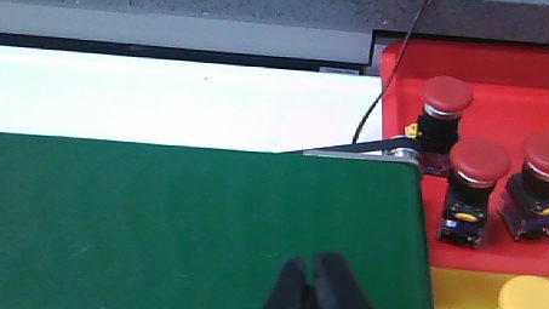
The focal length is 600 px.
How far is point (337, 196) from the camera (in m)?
0.36
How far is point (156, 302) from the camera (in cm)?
30.9
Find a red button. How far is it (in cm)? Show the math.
Location: (478, 159)
Edges: (451, 149), (508, 168)
Apparent span = sqrt((508 - 451)**2 + (168 - 149)**2) = 60 px
Actual span ~ 3.7 cm
Distance from the camera = focal length * actual span / apparent span = 600 * 3.7 / 60 = 37.0 cm
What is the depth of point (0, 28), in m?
0.58
